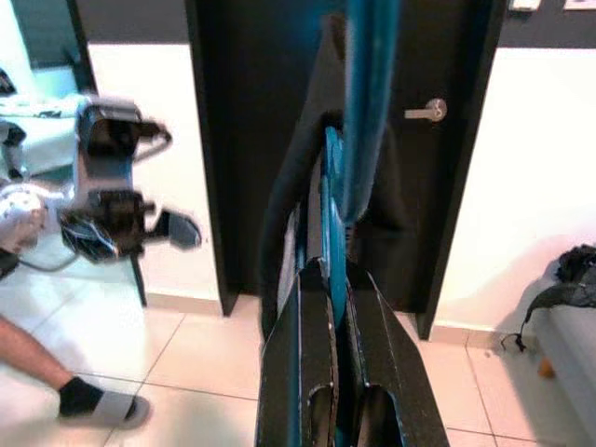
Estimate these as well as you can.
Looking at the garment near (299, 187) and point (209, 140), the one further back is point (209, 140).
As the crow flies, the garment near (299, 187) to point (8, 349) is 124.9 centimetres.
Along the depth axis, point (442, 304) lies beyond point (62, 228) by 91.9 centimetres.
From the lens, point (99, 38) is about 97.2 centimetres away.
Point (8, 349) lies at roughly 101.9 centimetres from the camera.
